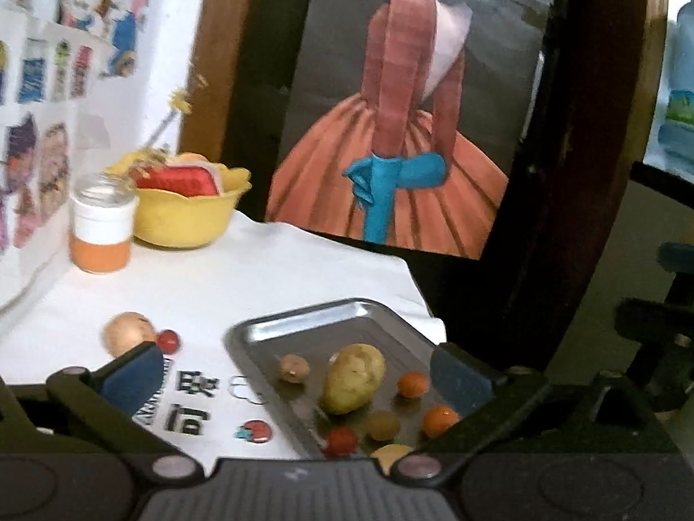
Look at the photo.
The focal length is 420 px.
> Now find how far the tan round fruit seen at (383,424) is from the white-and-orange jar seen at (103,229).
Around 367 mm, point to point.
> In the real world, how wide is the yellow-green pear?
49 mm
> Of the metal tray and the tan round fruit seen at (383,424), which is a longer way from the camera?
I'd go with the metal tray.
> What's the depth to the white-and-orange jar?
I'd say 452 mm.
